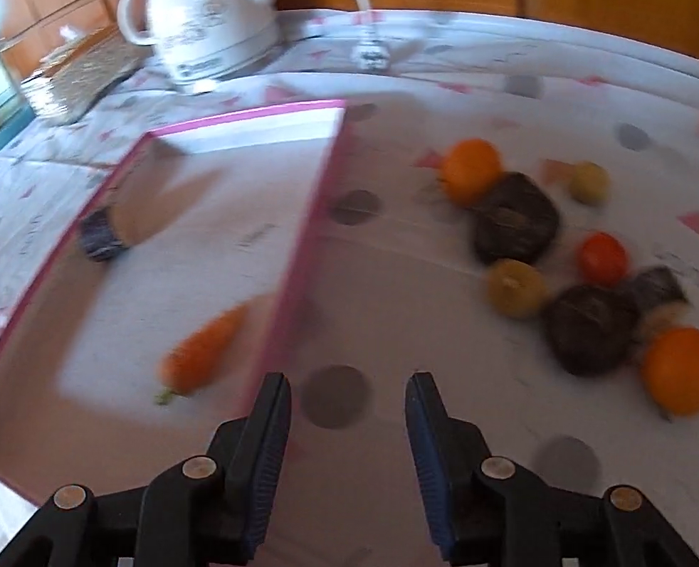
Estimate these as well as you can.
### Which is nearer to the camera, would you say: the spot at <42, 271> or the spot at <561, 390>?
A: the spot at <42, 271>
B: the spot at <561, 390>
B

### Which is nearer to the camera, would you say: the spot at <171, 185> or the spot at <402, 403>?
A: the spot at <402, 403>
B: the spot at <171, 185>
A

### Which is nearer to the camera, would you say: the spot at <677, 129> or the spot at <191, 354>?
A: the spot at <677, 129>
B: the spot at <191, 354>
B

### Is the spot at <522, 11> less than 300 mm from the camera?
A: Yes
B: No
B

